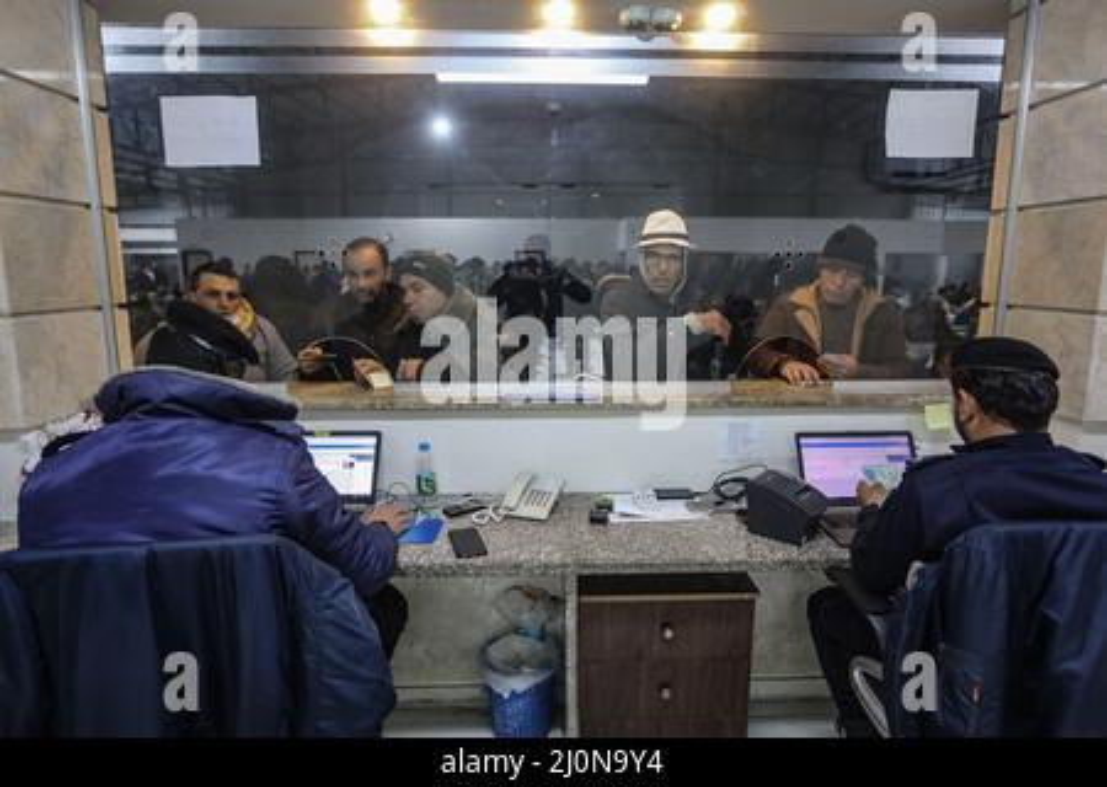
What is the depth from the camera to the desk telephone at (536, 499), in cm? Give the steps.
Edge pixels: (502, 496), (560, 496)
True span across the line of sight ~ 16.9 cm
Span in pixels = 560 - 502 = 58 px
Focal length ~ 640 px
Distance = focal length * true span / span in pixels = 640 * 16.9 / 58 = 186.5 cm
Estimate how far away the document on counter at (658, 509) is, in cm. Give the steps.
Edge pixels: (611, 514), (708, 514)
True span across the line of sight ~ 28.1 cm
Span in pixels = 708 - 611 = 97 px
Distance = focal length * true span / span in pixels = 640 * 28.1 / 97 = 185.4 cm
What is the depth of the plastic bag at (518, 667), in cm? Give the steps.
Edge pixels: (482, 662), (554, 662)
True span across the line of sight ~ 21.9 cm
Span in pixels = 554 - 482 = 72 px
Distance = focal length * true span / span in pixels = 640 * 21.9 / 72 = 194.7 cm
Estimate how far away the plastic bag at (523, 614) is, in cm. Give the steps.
Edge pixels: (495, 610), (562, 610)
True span across the line of sight ~ 20.9 cm
Span in pixels = 562 - 495 = 67 px
Distance = focal length * true span / span in pixels = 640 * 20.9 / 67 = 199.6 cm
